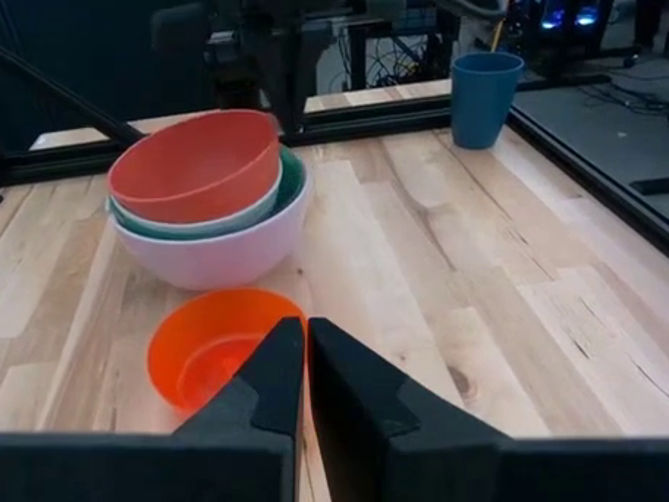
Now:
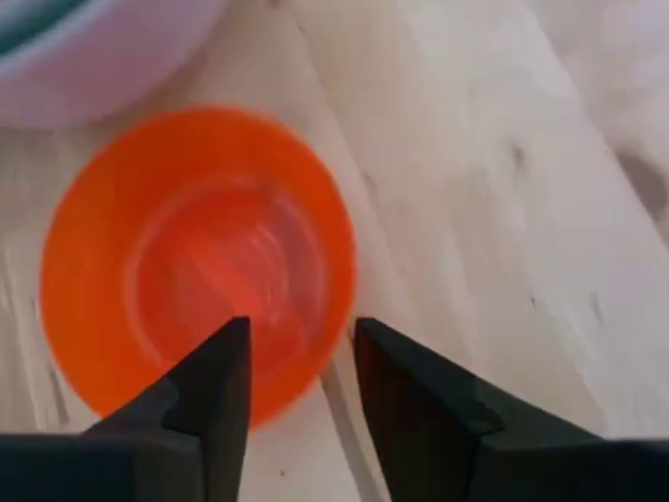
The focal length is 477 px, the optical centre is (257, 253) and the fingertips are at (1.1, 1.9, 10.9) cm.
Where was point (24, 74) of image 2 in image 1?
[187, 249]
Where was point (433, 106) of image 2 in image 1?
[366, 331]
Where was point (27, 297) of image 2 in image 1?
[114, 371]
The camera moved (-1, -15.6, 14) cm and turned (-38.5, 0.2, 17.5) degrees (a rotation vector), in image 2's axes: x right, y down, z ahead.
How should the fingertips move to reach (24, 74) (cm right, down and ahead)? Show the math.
Same point in image 1: (187, 249)
Lens distortion: small
Corrected for the turn = (187, 249) rotated by (38.5, -0.2, -17.5) degrees = (110, -94)
Parallax in y = -94 - 74 = -168 px
Pixels from centre = -94 - 253 = -347 px
Depth = (focal length · move down - pixels from centre · move ahead) / parallax = (477 · (-15.6) - (-347) · 14) / (-168) = (-7441.2 - (-4858)) / (-168) = -2583.2 / (-168) = 15.4 cm
Right of the camera = (x - centre x) · depth / focal length = (24 - 257) · 15.4 / 477 = -7.5 cm
Down from the camera = (y - centre y) · depth / focal length = (74 - 253) · 15.4 / 477 = -5.8 cm
Offset = (right, down, depth) - fingertips = (-7.5, -5.8, 15.4) - (1.1, 1.9, 10.9) = (-8.6, -7.7, 4.5) cm
Between the fingers? no
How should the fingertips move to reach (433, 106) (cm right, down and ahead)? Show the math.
Same point in image 1: (366, 331)
Lens distortion: small
Corrected for the turn = (366, 331) rotated by (38.5, -0.2, -17.5) degrees = (347, -54)
Parallax in y = -54 - 106 = -160 px
Pixels from centre = -54 - 253 = -307 px
Depth = (focal length · move down - pixels from centre · move ahead) / parallax = (477 · (-15.6) - (-307) · 14) / (-160) = (-7441.2 - (-4298)) / (-160) = -3143.2 / (-160) = 19.6 cm
Right of the camera = (x - centre x) · depth / focal length = (433 - 257) · 19.6 / 477 = 7.2 cm
Down from the camera = (y - centre y) · depth / focal length = (106 - 253) · 19.6 / 477 = -6.0 cm
Offset = (right, down, depth) - fingertips = (7.2, -6.0, 19.6) - (1.1, 1.9, 10.9) = (6.1, -7.9, 8.7) cm
Between the fingers? no
